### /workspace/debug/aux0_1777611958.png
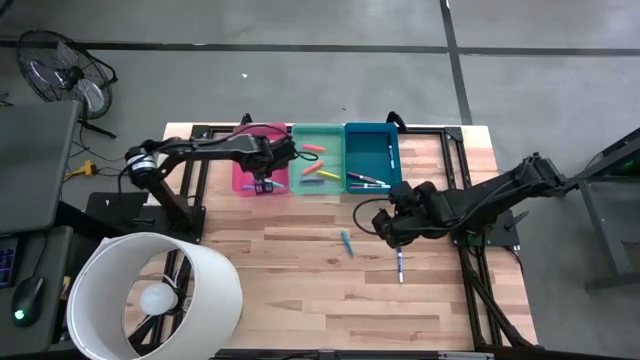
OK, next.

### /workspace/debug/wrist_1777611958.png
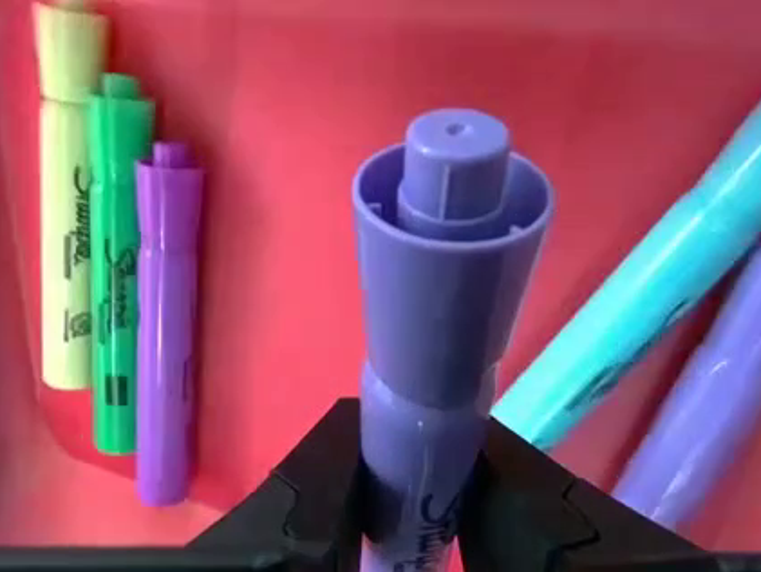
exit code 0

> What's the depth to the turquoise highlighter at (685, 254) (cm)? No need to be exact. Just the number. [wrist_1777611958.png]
12
